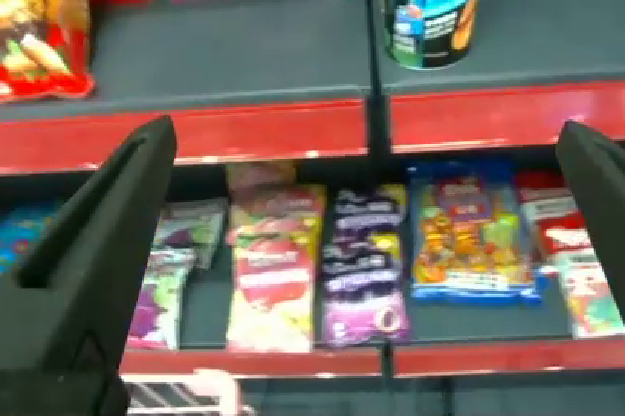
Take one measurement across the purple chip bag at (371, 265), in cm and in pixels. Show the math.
Actual size ~ 11.3 cm
Endpoints: (323, 267), (402, 265)
Size in the image = sqrt((402 - 323)**2 + (267 - 265)**2) = 79 px
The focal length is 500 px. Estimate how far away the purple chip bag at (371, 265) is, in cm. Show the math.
Distance = focal length * actual size / size in the image = 500 * 11.3 / 79 = 71.5 cm
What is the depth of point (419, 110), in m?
0.343
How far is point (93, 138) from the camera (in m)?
0.374
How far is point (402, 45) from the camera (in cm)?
35.2
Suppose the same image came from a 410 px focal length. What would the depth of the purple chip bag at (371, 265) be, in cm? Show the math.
Distance = focal length * actual size / size in the image = 410 * 11.3 / 79 = 58.6 cm
